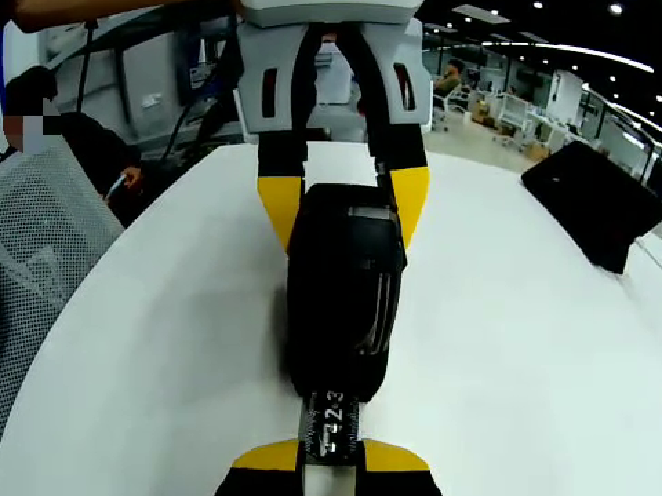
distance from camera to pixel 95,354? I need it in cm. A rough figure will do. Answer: 15 cm
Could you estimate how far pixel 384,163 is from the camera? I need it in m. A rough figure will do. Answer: 0.14 m
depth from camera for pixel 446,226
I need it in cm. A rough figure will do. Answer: 28 cm
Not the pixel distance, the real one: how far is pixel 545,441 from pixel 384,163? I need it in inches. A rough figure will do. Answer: 7 in
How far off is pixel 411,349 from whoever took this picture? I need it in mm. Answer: 165 mm
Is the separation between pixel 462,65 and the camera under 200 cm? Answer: no
